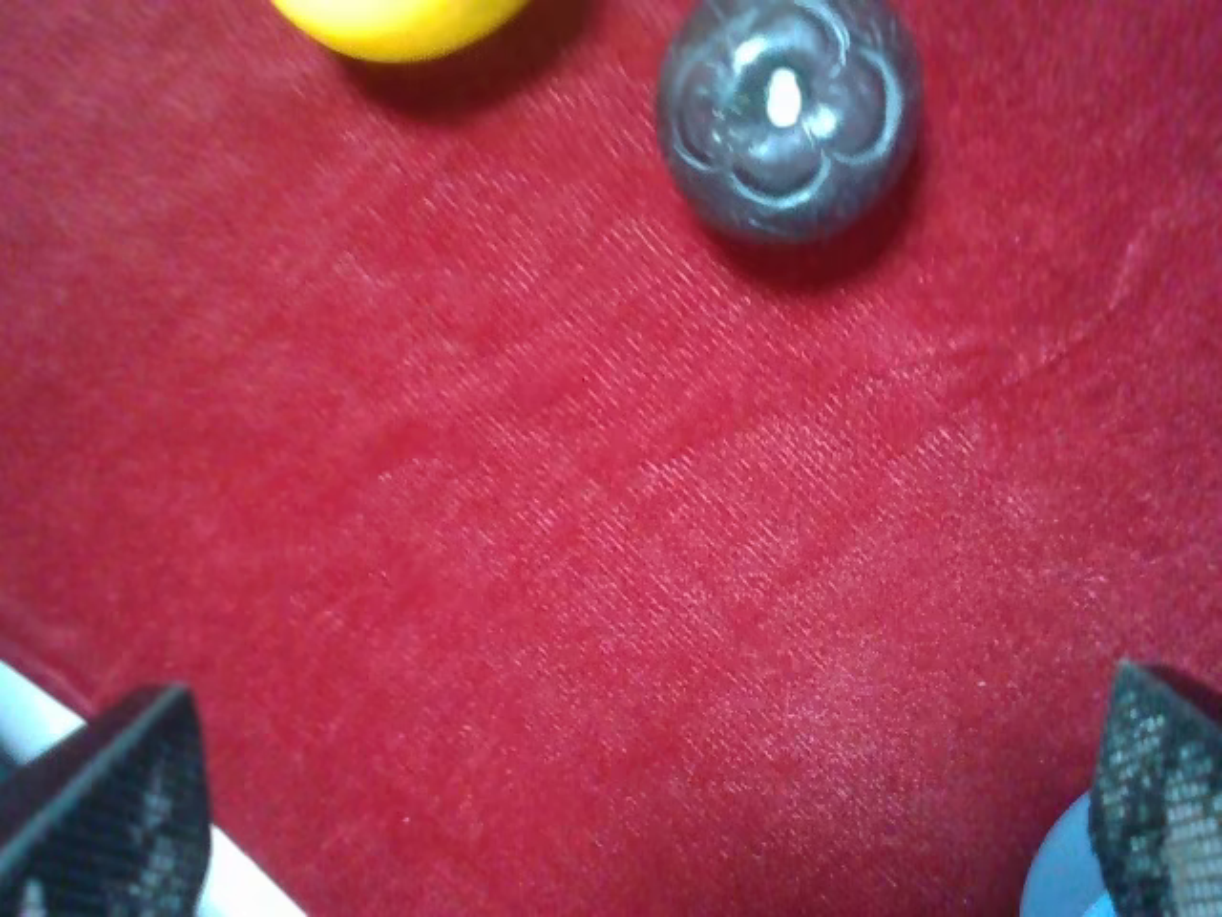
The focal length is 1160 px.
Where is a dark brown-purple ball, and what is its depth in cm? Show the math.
Pixel: (787, 96)
Edges: (657, 121), (917, 121)
Apparent size = 917 - 657 = 260 px
True size ≈ 5.5 cm
Depth = focal length · true size / apparent size = 1160 · 5.5 / 260 = 24.5 cm
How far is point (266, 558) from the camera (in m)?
0.337
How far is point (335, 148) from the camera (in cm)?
30.6
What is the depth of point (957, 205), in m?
0.291
